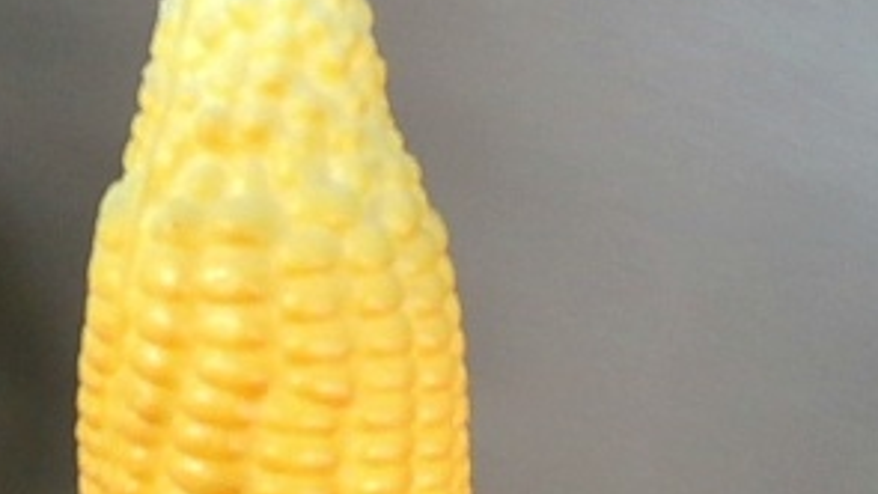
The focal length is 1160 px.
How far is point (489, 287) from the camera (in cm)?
33.7
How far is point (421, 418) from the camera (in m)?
0.120
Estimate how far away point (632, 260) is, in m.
0.331
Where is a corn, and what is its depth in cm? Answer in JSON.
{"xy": [275, 388], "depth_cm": 11.4}
